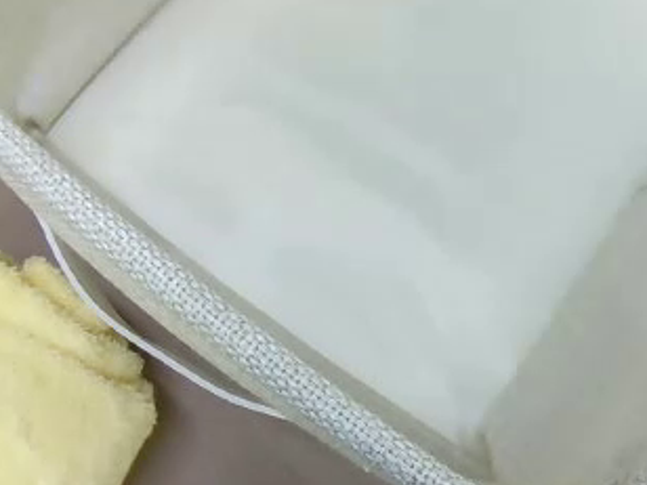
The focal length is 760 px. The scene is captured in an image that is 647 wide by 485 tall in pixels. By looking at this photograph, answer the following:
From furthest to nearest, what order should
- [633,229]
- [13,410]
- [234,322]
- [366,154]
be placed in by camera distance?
1. [366,154]
2. [633,229]
3. [13,410]
4. [234,322]

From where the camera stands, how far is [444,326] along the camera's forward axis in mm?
259

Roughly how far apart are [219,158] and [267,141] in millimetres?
19

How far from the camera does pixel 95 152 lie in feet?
0.909

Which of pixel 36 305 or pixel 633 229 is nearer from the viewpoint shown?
pixel 36 305

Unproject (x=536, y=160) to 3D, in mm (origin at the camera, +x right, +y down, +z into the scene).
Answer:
(78, -31, 274)

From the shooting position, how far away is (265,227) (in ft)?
0.882

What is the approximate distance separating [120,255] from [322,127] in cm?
15.4

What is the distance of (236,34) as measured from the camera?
28.7cm

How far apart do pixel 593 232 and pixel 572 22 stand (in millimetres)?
89

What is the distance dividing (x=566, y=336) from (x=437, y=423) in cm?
5.2

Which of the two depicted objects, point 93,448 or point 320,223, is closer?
point 93,448

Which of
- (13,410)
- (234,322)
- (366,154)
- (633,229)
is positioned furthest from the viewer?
(366,154)

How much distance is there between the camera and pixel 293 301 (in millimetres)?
262

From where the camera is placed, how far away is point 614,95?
0.281 m

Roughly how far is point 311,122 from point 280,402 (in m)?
0.158

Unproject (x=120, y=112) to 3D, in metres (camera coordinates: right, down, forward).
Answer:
(-0.078, -0.049, 0.280)

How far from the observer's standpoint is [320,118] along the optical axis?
10.96 inches

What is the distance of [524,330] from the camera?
0.258 metres

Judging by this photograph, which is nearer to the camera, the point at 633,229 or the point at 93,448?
the point at 93,448

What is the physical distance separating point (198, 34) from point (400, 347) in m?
0.142

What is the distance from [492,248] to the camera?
0.265 meters

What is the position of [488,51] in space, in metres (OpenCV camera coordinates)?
(0.062, -0.075, 0.285)
